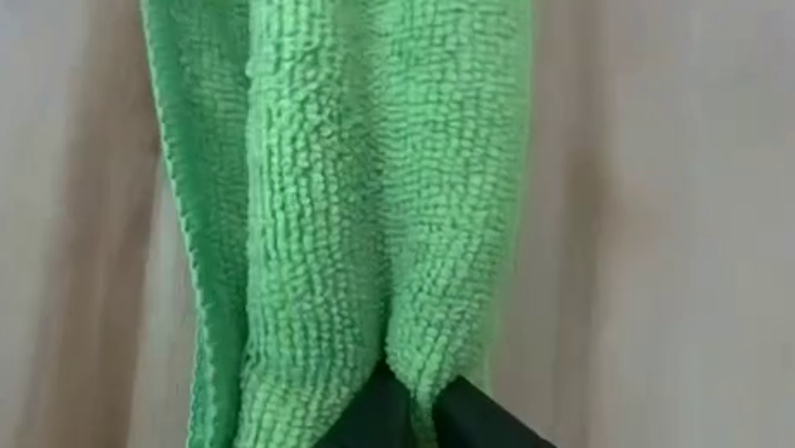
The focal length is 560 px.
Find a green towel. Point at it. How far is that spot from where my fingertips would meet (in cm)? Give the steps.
Where the fingertips would meet: pixel (426, 398), depth ~ 11.0 cm
Green towel: pixel (344, 87), depth ~ 10.0 cm
Ahead = object depth - fingertip depth = 10.0 - 11.0 = -1.0 cm
Right of the fingertips ~ -1.5 cm
Down from the fingertips ~ -5.7 cm
Total distance = sqrt(ahead**2 + right**2 + down**2) = sqrt((-1.0)**2 + (-1.5)**2 + (-5.7)**2) = 6.0 cm
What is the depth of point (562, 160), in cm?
11.4
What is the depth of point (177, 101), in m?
0.106
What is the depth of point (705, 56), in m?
0.125
